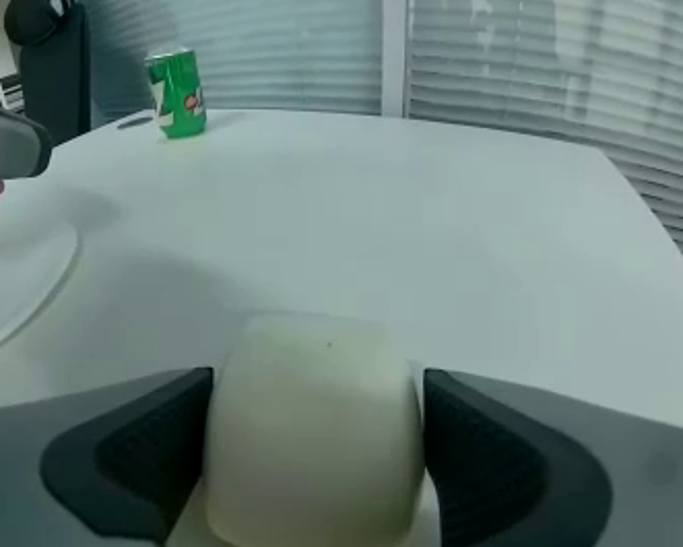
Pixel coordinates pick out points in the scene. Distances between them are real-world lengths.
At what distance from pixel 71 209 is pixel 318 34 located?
42.4 centimetres

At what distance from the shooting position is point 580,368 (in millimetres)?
120

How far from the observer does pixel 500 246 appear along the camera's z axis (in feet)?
0.593

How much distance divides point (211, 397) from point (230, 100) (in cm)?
61.0

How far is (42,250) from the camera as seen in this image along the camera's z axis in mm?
180

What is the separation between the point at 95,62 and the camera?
0.570m

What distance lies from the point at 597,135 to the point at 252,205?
0.477 m

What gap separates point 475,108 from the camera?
1.285 feet

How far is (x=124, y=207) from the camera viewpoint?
0.738ft

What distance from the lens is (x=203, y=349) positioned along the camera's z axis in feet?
0.435

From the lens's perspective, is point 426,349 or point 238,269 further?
point 238,269

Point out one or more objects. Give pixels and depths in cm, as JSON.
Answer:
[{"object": "green can", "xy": [176, 91], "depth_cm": 30.6}, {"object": "pale rounded bun", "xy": [312, 467], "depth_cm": 6.8}, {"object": "white table", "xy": [490, 238], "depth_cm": 18.7}]

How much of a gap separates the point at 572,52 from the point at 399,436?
48.7 centimetres

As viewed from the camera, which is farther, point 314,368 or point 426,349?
point 426,349

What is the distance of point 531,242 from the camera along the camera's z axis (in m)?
0.183

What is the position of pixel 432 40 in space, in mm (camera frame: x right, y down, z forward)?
(132, -316, 348)

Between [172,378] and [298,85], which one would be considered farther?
[298,85]

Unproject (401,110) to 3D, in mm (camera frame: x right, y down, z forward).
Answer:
(93, -242, 422)
